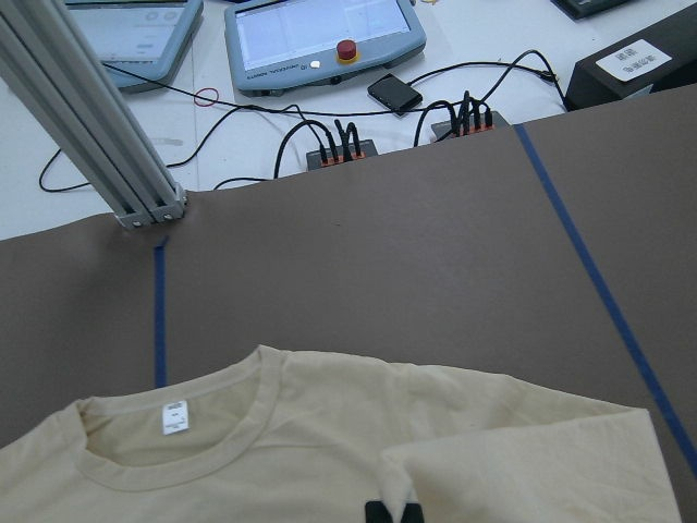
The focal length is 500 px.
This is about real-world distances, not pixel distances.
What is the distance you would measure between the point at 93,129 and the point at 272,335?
23.0 cm

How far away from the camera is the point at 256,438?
0.407 m

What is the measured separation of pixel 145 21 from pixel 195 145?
0.989 feet

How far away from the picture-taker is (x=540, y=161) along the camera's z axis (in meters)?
0.519

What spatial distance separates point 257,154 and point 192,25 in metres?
0.322

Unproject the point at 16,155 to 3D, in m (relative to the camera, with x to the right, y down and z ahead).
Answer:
(-0.510, -0.160, 0.769)

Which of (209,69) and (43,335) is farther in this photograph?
(209,69)

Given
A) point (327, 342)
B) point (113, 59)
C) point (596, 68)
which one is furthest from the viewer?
point (113, 59)

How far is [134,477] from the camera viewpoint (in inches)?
15.81

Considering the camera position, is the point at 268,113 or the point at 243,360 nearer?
the point at 243,360

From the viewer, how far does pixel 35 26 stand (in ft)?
1.137

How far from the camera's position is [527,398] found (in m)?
0.400

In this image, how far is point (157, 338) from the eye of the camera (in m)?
0.464

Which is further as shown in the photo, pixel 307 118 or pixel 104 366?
pixel 307 118

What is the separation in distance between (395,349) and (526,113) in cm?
42.8

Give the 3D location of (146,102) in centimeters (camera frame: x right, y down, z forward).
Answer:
(-32.2, -24.8, 79.7)

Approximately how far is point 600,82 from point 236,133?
491mm

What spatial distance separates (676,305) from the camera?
42.5 centimetres

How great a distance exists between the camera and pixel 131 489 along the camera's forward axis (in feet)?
1.302

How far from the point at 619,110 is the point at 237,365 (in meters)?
0.475

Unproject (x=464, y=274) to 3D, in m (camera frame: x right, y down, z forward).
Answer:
(0.105, 0.013, 0.462)

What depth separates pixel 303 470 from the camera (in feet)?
1.283

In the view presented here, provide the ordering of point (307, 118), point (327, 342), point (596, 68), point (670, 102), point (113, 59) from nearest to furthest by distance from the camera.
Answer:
point (327, 342)
point (670, 102)
point (596, 68)
point (307, 118)
point (113, 59)
